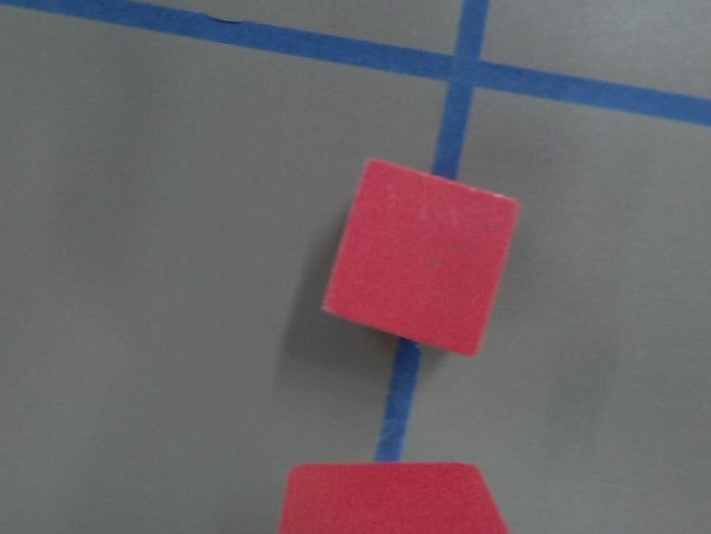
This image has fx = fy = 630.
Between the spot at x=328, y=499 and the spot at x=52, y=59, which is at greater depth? spot at x=52, y=59
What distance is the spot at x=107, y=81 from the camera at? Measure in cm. 25.2
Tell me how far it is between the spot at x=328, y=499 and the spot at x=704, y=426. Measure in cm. 16.4
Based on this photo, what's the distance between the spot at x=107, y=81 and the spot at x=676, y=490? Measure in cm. 27.3
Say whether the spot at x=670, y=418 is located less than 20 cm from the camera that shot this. no
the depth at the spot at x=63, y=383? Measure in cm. 25.4
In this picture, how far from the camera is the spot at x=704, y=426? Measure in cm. 23.9
